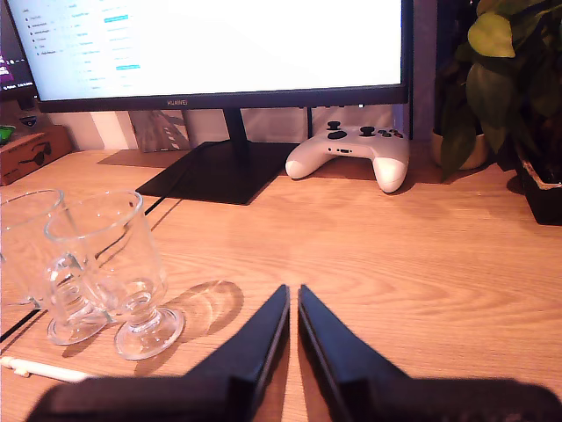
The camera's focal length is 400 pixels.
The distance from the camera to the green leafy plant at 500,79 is 33.9 cm.
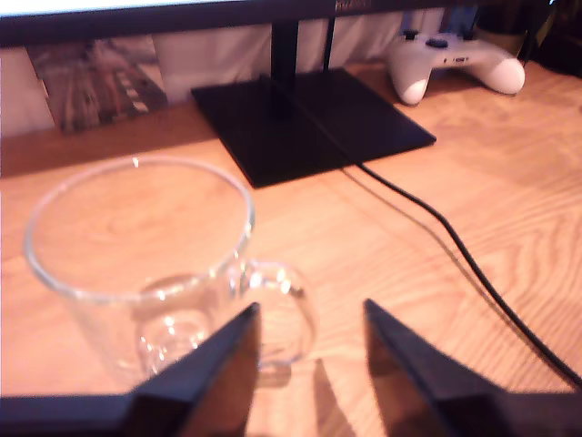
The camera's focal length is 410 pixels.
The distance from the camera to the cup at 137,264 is 25.4 cm.
